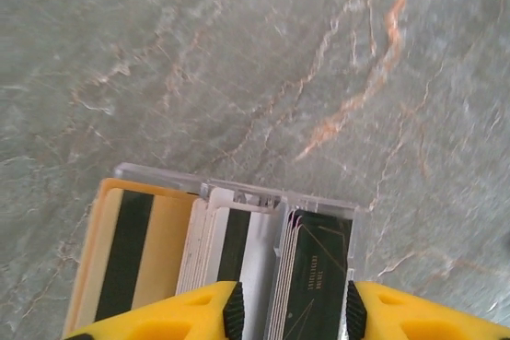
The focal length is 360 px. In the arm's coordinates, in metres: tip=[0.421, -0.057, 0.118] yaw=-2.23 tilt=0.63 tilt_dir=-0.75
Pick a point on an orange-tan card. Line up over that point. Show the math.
Orange-tan card: at (138, 246)
Spot straight below the gripper: (287, 271)
Offset right in the picture ≈ -0.058 m
Offset up in the picture ≈ 0.011 m
Picture right, in the arm's axes = (cos(yaw), sin(yaw)) = (cos(-2.23), sin(-2.23)) = (-0.612, -0.790)
Picture up, in the arm's axes = (-sin(yaw), cos(yaw)) = (0.790, -0.612)
Move = offset right × picture right + offset up × picture up = -0.058 × (-0.612, -0.790) + 0.011 × (0.790, -0.612) = (0.044, 0.039) m
Target = tip + move = (0.421, -0.057) + (0.044, 0.039) = (0.465, -0.018) m
Length of the move = √(0.044² + 0.039²) = 0.059 m
Lined up already (within 0.02 m)? 0.059 ≥ 0.02, so no
